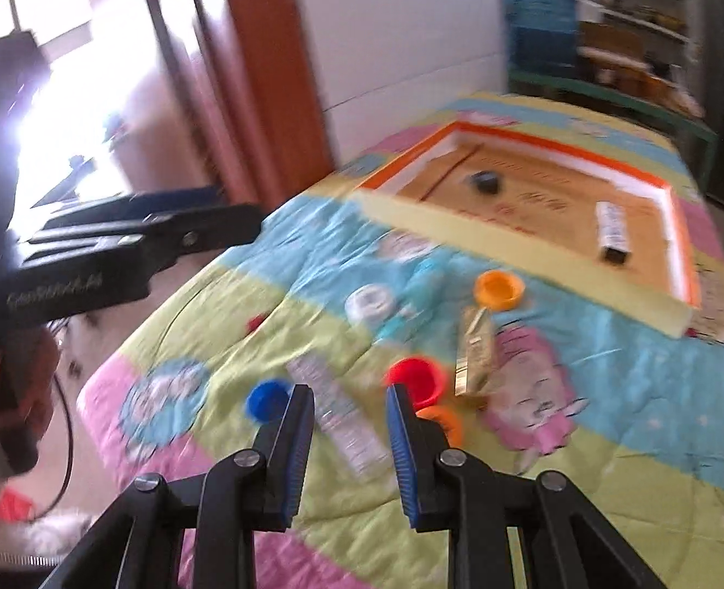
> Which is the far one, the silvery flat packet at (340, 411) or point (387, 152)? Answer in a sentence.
Of the silvery flat packet at (340, 411) and point (387, 152), the more remote from the camera is point (387, 152).
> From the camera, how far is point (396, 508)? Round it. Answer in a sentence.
From where the picture was taken, point (396, 508) is about 14 cm away.
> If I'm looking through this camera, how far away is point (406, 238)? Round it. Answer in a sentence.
Measured from the camera, point (406, 238) is 28 cm away.
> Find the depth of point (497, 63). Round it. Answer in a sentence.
The camera is separated from point (497, 63) by 81 cm.
